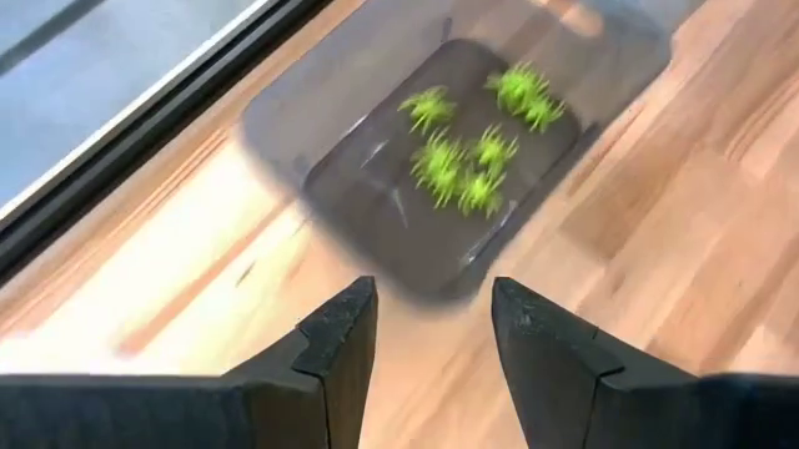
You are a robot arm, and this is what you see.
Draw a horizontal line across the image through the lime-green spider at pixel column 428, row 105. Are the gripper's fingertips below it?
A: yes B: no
A
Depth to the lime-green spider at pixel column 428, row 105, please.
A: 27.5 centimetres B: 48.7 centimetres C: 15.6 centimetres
A
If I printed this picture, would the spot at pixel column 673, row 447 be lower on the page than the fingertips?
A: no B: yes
B
